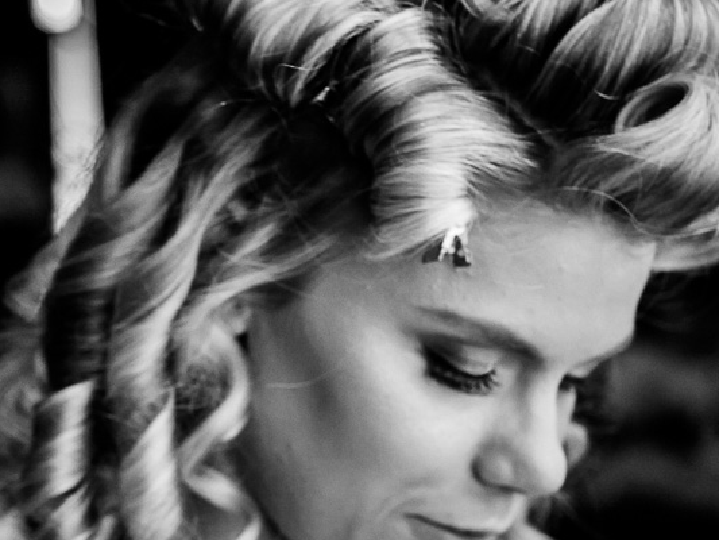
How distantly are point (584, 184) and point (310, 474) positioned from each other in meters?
0.20

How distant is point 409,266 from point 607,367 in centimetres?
36

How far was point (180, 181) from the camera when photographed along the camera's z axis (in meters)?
0.99

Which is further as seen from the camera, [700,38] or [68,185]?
[68,185]

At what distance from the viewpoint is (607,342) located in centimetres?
97

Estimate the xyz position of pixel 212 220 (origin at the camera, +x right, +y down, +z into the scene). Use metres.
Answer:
(-0.08, -0.03, 0.97)

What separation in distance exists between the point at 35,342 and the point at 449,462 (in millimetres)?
272

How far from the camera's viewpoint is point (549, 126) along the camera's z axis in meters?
0.92

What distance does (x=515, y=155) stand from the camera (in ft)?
2.99

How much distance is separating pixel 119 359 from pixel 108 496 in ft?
0.27

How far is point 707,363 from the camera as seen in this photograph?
2.55 metres

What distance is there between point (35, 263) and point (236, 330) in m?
0.18

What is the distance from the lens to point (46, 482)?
0.99 m

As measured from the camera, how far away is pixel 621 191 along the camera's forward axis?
3.01ft

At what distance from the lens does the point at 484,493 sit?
97cm

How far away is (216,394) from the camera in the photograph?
983mm

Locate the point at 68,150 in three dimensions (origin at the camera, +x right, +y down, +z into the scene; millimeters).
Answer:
(-181, -75, 1164)

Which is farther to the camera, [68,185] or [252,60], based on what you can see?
[68,185]

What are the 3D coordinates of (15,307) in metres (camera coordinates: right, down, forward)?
(-0.20, 0.02, 1.11)

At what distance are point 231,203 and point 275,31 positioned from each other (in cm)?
10
